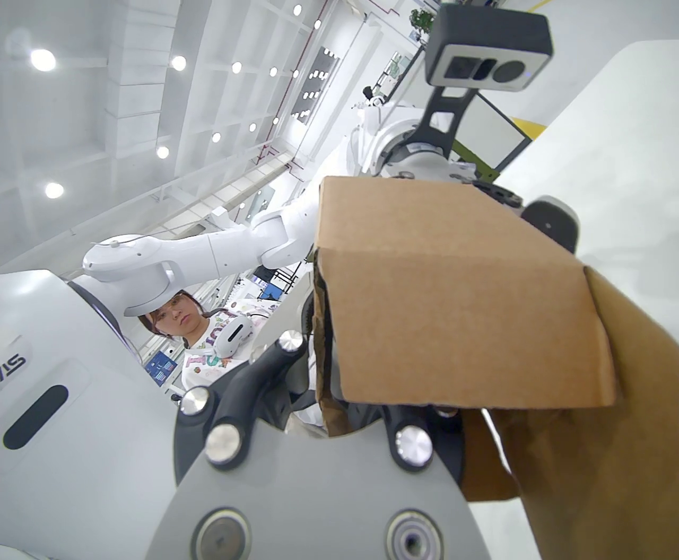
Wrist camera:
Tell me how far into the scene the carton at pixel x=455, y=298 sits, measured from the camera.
7.0cm
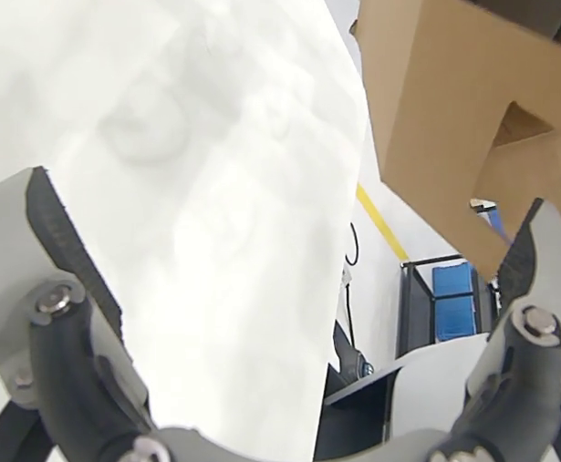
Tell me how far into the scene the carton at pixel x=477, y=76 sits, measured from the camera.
11.9cm
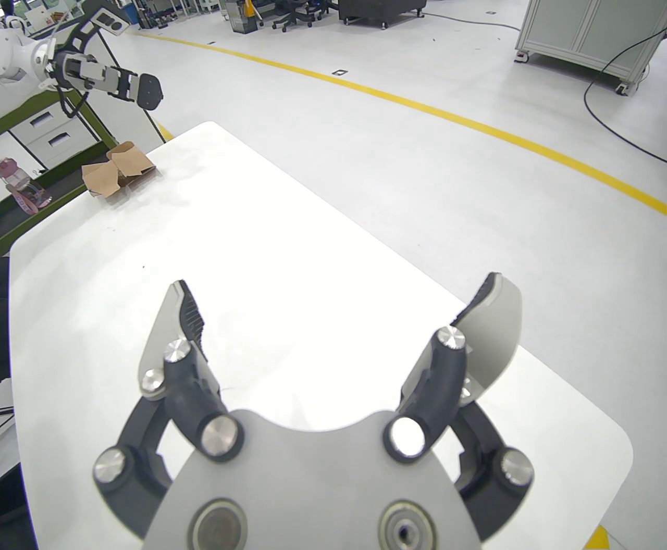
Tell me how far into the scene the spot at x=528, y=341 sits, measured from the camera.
85.2cm
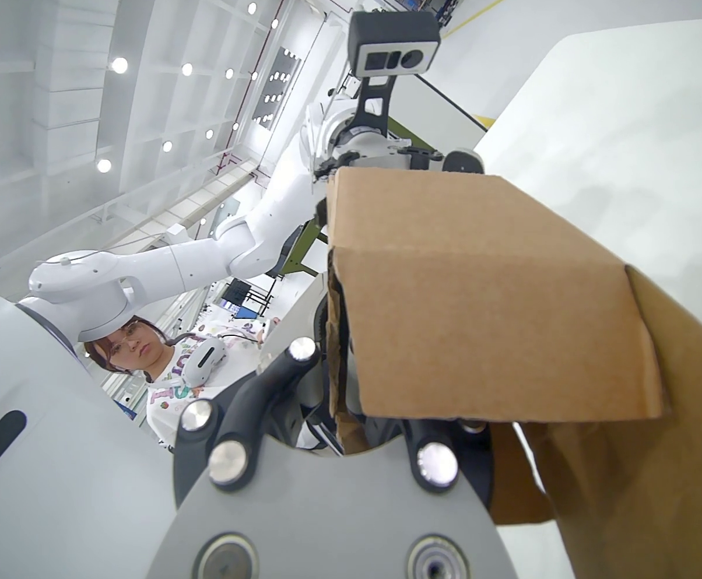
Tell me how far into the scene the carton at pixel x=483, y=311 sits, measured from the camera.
7.1cm
